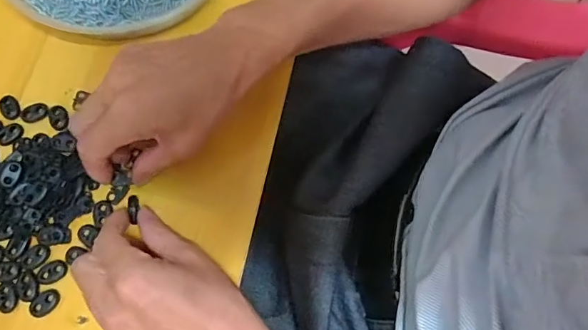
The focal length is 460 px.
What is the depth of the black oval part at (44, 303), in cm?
33.4
